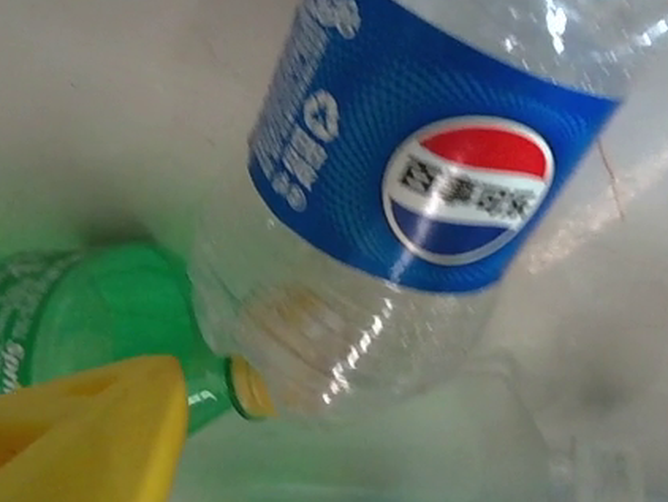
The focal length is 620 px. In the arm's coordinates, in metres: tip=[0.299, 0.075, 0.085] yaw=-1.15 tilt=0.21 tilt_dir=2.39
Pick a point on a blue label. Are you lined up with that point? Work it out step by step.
Blue label: pixel (442, 151)
Spot straight below the gripper: (449, 312)
Offset right in the picture ≈ -0.002 m
Offset up in the picture ≈ 0.033 m
Picture right, in the arm's axes = (cos(yaw), sin(yaw)) = (cos(-1.15), sin(-1.15)) = (0.408, -0.913)
Picture up, in the arm's axes = (-sin(yaw), cos(yaw)) = (0.913, 0.408)
Move = offset right × picture right + offset up × picture up = -0.002 × (0.408, -0.913) + 0.033 × (0.913, 0.408) = (0.029, 0.015) m
Goal = tip + move = (0.299, 0.075) + (0.029, 0.015) = (0.328, 0.090) m
Distance to move = √(0.029² + 0.015²) = 0.033 m
Lined up (within 0.02 m)? 0.033 ≥ 0.02, so no
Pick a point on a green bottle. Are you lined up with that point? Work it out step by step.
Green bottle: pixel (30, 317)
Spot straight below the gripper: (449, 312)
Offset right in the picture ≈ -0.102 m
Offset up in the picture ≈ -0.030 m
Picture right, in the arm's axes = (cos(yaw), sin(yaw)) = (cos(-1.15), sin(-1.15)) = (0.408, -0.913)
Picture up, in the arm's axes = (-sin(yaw), cos(yaw)) = (0.913, 0.408)
Move = offset right × picture right + offset up × picture up = -0.102 × (0.408, -0.913) + (-0.030) × (0.913, 0.408) = (-0.069, 0.081) m
Goal = tip + move = (0.299, 0.075) + (-0.069, 0.081) = (0.230, 0.156) m
Distance to move = √((-0.069)² + 0.081²) = 0.106 m
Lined up (within 0.02 m)? 0.106 ≥ 0.02, so no
